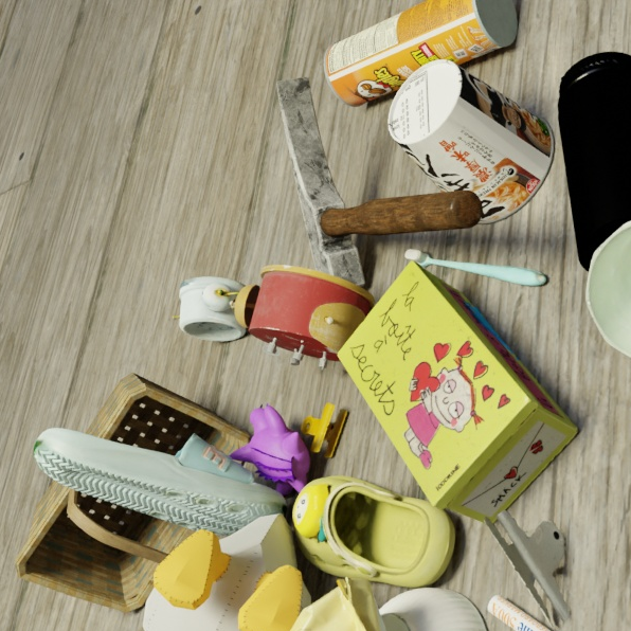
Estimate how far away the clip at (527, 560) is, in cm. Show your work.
Opposite edges: (503, 511), (570, 618)
Physical size parallel to the image plane ≈ 9.7 cm
Size in the image = √((570 - 503)² + (618 - 511)²) = 126 px
Focal length ≈ 970 px
Distance from the camera = focal length × physical size / size in the image = 970 × 9.7 / 126 = 74.7 cm
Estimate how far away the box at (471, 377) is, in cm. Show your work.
Opposite edges: (372, 307), (526, 489)
Physical size parallel to the image plane ≈ 20.8 cm
Size in the image = √((526 - 372)² + (489 - 307)²) = 238 px
Distance from the camera = focal length × physical size / size in the image = 970 × 20.8 / 238 = 84.8 cm
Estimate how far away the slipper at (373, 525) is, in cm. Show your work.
Opposite edges: (291, 510), (452, 556)
Physical size parallel to the image plane ≈ 14.8 cm
Size in the image = √((452 - 291)² + (556 - 510)²) = 167 px
Distance from the camera = focal length × physical size / size in the image = 970 × 14.8 / 167 = 86.0 cm
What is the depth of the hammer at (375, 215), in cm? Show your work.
Opposite edges: (276, 86), (477, 223)
Physical size parallel to the image plane ≈ 22.4 cm
Size in the image = √((477 - 276)² + (223 - 86)²) = 243 px
Distance from the camera = focal length × physical size / size in the image = 970 × 22.4 / 243 = 89.4 cm
